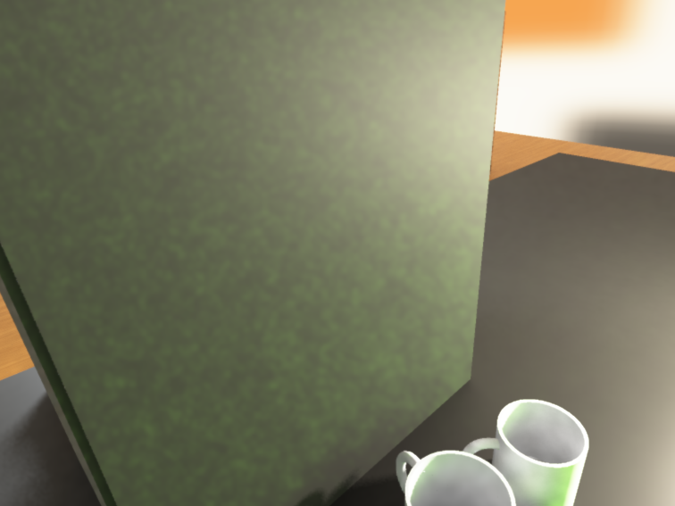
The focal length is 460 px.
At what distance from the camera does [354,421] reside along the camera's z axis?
0.472 meters

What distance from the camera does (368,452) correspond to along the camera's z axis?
1.670ft

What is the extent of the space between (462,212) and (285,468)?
311 mm

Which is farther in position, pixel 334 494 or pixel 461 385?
pixel 461 385

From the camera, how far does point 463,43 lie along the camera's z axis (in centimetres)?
40.7

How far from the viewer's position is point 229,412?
1.144 feet

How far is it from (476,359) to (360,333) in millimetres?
319

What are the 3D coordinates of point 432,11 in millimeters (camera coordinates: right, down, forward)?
(77, -194, 368)

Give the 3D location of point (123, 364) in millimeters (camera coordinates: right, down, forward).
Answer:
(-129, 68, 278)

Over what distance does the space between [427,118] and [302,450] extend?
0.323m

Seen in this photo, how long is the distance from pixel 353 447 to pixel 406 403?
0.088m

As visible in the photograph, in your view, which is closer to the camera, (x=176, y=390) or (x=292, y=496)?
(x=176, y=390)

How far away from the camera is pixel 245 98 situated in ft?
0.917

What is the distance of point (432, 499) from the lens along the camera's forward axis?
1.488 ft

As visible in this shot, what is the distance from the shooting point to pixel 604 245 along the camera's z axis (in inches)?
38.16

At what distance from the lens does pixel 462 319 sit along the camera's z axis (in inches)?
22.46

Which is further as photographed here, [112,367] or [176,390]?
[176,390]
